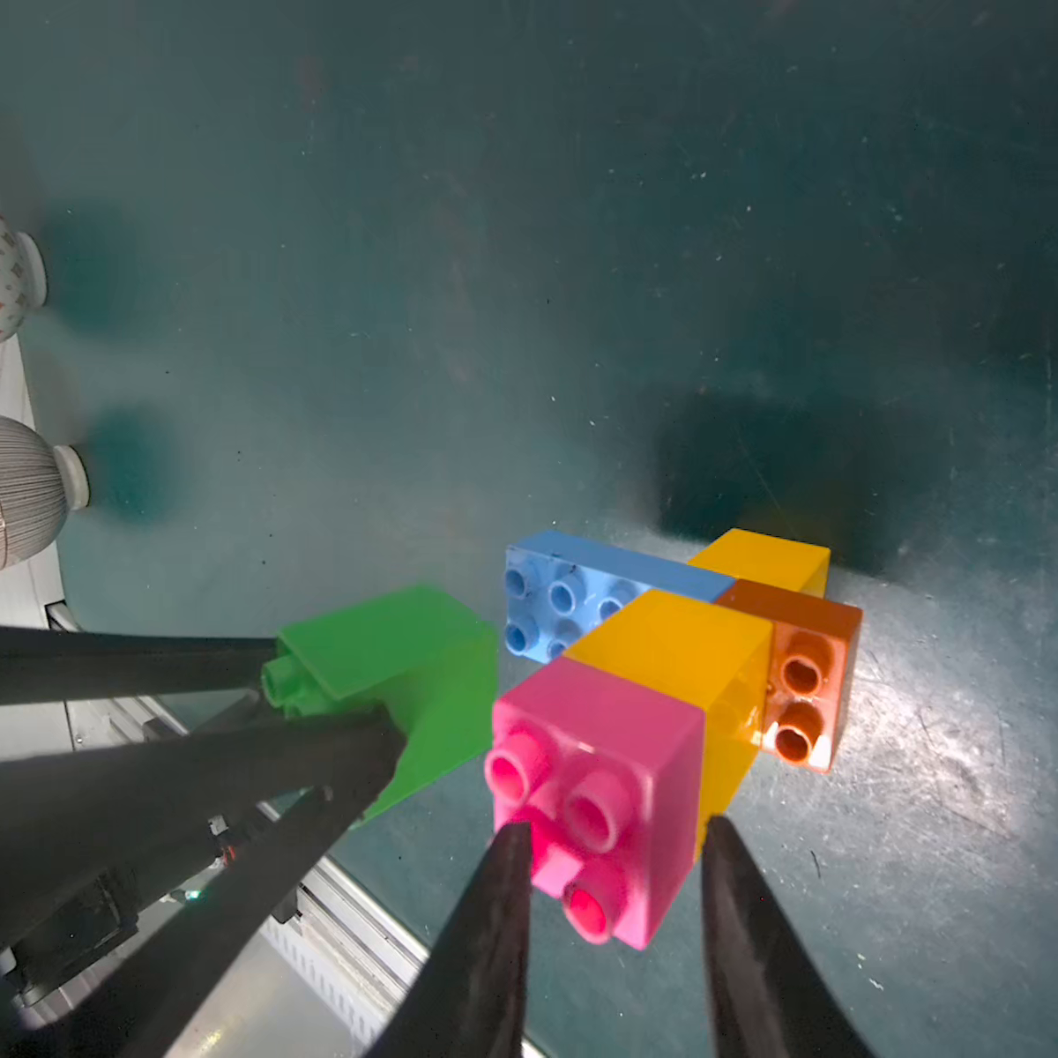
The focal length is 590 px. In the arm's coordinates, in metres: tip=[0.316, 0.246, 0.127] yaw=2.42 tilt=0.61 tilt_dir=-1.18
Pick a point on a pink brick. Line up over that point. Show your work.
Pink brick: pixel (620, 733)
Going straight down, the gripper lands at: (599, 860)
Offset right in the image: about 0.001 m
Offset up in the image: about 0.019 m
Image right, in the arm's axes = (cos(yaw), sin(yaw)) = (cos(2.42), sin(2.42)) = (-0.751, 0.661)
Image up, in the arm's axes = (-sin(yaw), cos(yaw)) = (-0.661, -0.751)
Move = offset right * image right + offset up * image up = 0.001 * (-0.751, 0.661) + 0.019 * (-0.661, -0.751) = (-0.013, -0.014) m
New position = tip + move = (0.316, 0.246) + (-0.013, -0.014) = (0.303, 0.232) m
Distance to move = sqrt((-0.013)^2 + (-0.014)^2) = 0.019 m
Lined up before the move (within 0.02 m)? 0.019 < 0.02, so yes
